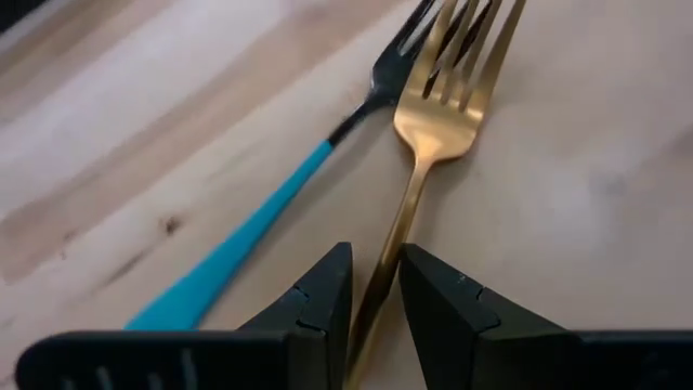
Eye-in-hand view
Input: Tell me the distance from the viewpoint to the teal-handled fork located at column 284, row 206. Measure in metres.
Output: 0.108
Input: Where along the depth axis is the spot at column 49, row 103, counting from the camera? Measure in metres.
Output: 0.125
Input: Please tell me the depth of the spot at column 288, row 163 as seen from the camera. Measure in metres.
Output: 0.111
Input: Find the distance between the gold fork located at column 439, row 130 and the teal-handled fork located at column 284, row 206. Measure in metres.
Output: 0.052
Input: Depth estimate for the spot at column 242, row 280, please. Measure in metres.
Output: 0.109
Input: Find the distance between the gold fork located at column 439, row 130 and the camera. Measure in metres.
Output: 0.102
